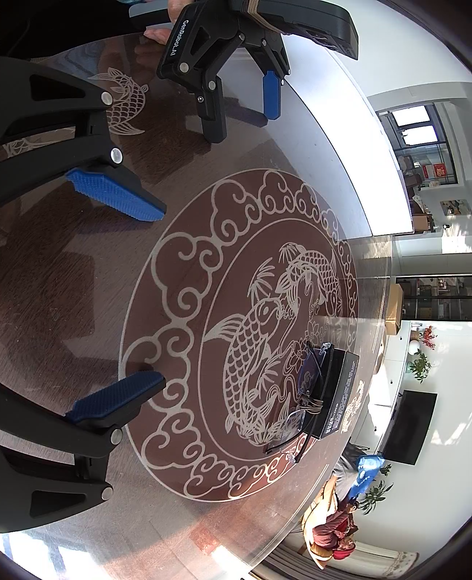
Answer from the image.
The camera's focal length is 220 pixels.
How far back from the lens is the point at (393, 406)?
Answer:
1751 mm
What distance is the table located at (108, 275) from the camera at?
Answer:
109 mm
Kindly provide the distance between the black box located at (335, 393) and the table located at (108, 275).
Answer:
236 mm
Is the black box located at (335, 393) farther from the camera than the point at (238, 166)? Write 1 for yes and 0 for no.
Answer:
1
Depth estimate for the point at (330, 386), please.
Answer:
208 mm
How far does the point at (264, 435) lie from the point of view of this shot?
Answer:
184 mm
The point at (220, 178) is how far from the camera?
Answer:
154 mm
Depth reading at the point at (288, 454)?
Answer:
214 mm
